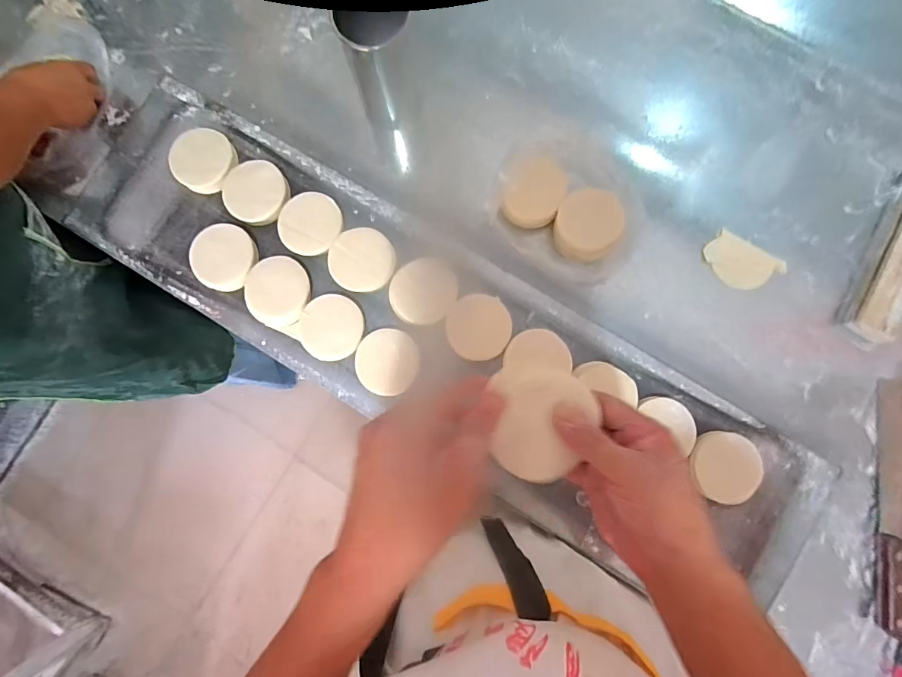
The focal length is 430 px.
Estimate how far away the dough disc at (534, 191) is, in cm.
60.2
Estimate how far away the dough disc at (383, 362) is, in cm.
57.3
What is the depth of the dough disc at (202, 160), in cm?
60.8
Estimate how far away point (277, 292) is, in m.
0.58
